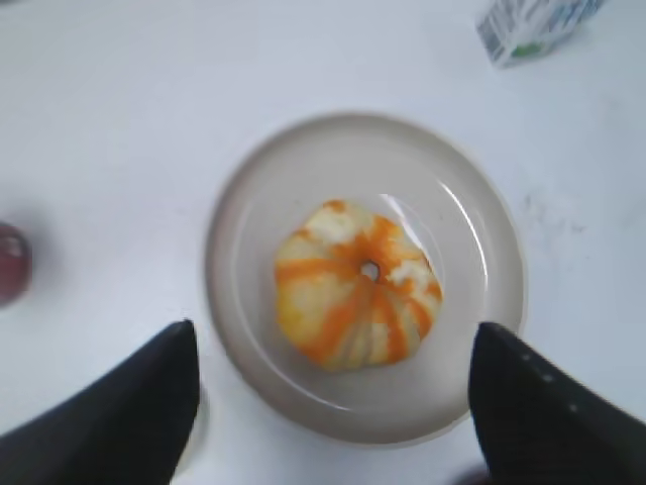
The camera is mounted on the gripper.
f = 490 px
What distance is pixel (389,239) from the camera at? 339 mm
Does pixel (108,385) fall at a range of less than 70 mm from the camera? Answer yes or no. No
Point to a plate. (474,217)
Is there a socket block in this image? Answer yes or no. No
